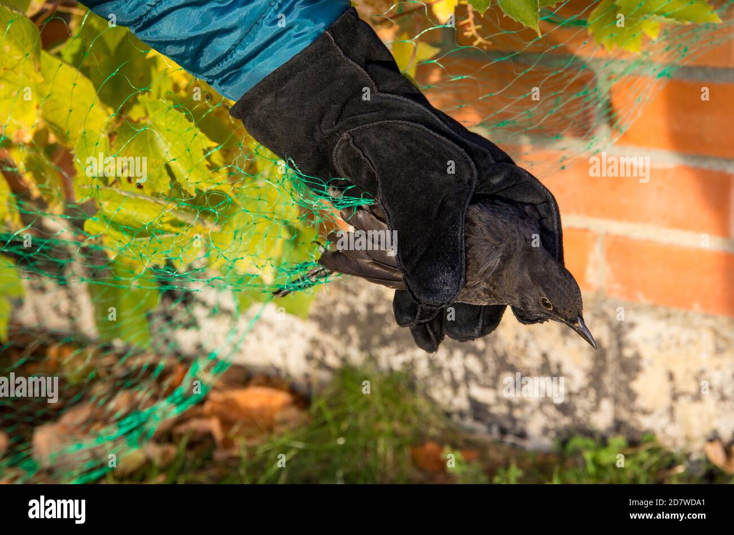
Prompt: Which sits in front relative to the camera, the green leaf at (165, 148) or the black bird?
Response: The black bird.

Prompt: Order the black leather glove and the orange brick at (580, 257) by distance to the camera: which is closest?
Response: The black leather glove.

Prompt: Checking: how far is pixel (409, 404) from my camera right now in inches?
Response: 49.6 inches.

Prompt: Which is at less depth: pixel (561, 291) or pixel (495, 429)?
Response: Pixel (561, 291).

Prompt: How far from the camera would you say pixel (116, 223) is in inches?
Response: 35.7 inches.

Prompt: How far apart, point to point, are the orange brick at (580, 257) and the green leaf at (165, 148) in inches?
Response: 18.0 inches.

